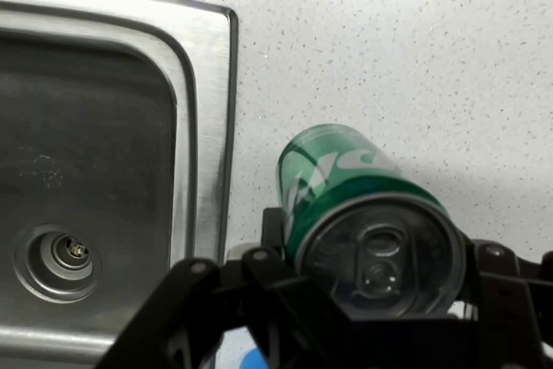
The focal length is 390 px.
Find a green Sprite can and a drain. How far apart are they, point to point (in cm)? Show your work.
Green Sprite can: at (373, 239), depth ~ 12.8 cm
Drain: at (56, 256), depth ~ 51.5 cm
Gap in the image plane ~ 32.8 cm
Depth gap = 51.5 - 12.8 = 38.7 cm
Distance = sqrt(gap in the image plane**2 + depth gap**2) = sqrt(32.8**2 + 38.7**2) = 50.7 cm
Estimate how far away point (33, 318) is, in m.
0.521
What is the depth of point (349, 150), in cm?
15.9
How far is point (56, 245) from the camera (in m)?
0.511
